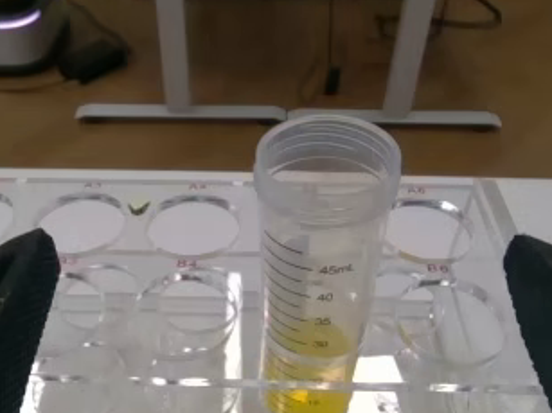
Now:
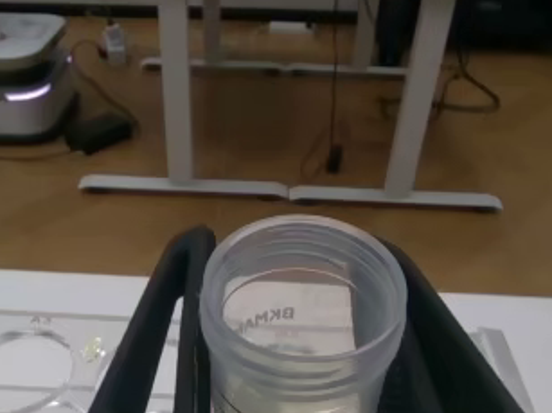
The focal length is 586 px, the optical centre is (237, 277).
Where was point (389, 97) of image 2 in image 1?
[387, 15]
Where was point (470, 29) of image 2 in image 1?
out of view
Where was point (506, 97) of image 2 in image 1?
[508, 11]
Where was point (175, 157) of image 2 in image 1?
[171, 82]
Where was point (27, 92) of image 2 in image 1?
[17, 20]
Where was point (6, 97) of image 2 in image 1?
out of view
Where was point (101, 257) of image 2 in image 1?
hidden
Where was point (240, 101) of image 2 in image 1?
[234, 23]
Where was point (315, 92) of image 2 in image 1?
[311, 12]
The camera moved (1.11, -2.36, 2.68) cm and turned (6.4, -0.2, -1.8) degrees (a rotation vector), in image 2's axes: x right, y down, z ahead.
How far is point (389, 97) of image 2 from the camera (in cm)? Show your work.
Match in image 1: (387, 15)
Lens distortion: small
Corrected for the turn = (387, 15) rotated by (-6.4, 0.2, 1.8) degrees = (390, 94)
Parallax in y = 94 - 97 = -3 px, too small to triangulate
Depth ~ 220.8 cm
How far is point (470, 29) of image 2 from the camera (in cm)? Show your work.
Match in image 1: out of view, so can't triangulate
Depth ~ 258.3 cm
